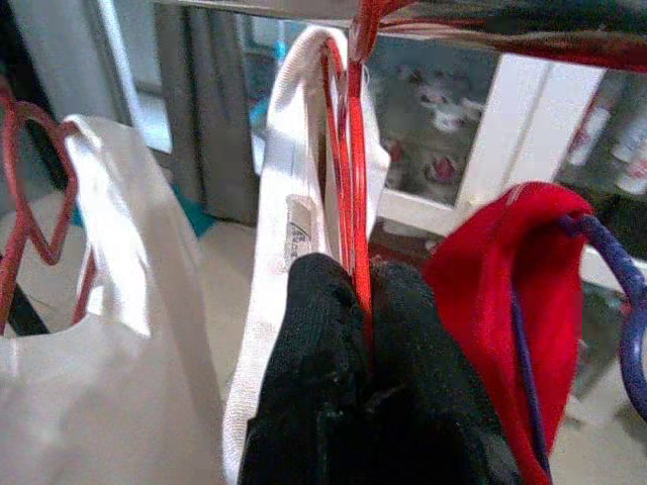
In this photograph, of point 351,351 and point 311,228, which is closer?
point 351,351

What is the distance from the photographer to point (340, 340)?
0.065 m

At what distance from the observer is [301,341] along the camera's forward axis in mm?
64

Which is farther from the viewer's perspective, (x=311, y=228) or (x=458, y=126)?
(x=458, y=126)

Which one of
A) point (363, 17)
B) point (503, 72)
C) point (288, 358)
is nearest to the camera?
point (288, 358)

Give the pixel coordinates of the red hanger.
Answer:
(355, 172)

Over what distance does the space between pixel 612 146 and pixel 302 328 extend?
71.1 centimetres

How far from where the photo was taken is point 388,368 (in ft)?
0.215

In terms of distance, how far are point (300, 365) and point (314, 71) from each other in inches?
4.77

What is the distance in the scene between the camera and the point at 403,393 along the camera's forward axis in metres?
0.061

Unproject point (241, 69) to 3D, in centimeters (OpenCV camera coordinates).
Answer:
(-21.2, -43.9, 104.5)

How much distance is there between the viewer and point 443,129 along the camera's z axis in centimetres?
69.9

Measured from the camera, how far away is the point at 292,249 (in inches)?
5.45

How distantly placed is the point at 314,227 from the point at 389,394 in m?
0.083

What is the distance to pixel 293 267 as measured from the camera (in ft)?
0.281

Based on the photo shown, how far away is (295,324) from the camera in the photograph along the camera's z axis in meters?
0.068

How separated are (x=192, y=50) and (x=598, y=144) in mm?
900

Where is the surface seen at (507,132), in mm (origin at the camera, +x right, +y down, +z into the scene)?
(275, -159, 604)
